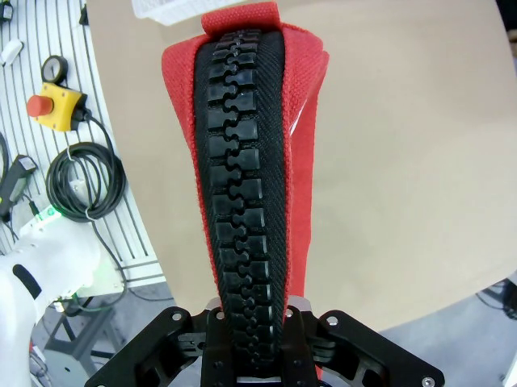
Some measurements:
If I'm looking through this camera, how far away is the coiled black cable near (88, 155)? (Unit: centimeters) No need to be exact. ~46 cm.
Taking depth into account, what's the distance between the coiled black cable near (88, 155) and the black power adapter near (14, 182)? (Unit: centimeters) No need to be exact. ~20 cm.
